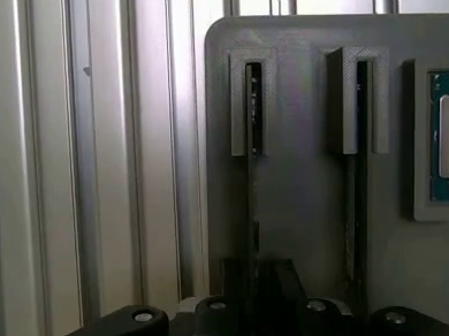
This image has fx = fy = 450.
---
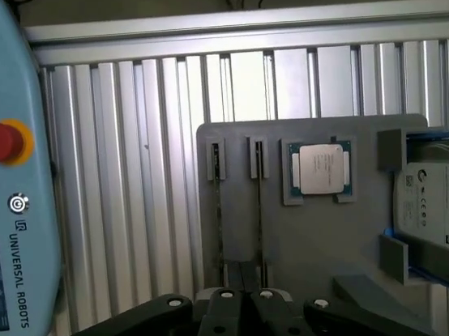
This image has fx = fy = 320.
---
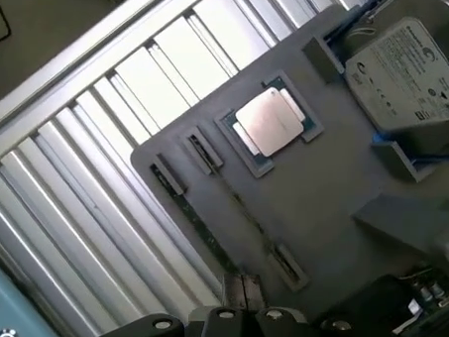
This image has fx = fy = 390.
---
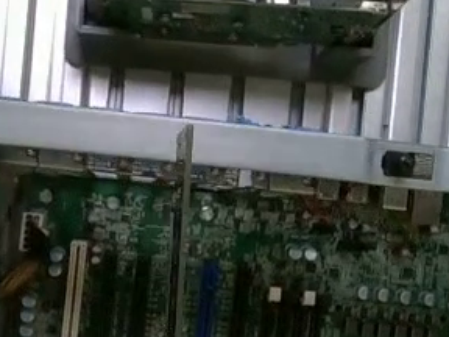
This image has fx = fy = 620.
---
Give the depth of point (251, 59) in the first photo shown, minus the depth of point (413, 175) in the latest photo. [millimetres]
-94 millimetres
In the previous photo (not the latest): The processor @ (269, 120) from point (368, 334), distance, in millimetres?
~210 millimetres
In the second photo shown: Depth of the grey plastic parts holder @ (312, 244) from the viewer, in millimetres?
~287 millimetres
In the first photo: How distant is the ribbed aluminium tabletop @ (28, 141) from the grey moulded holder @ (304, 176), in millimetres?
~106 millimetres
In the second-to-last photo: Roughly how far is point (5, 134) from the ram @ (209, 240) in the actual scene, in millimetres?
~186 millimetres
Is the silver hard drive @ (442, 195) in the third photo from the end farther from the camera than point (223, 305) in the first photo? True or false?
True
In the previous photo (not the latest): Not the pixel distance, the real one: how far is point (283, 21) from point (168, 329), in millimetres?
~271 millimetres
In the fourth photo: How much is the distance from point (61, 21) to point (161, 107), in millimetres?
~85 millimetres
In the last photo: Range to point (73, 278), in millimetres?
~353 millimetres
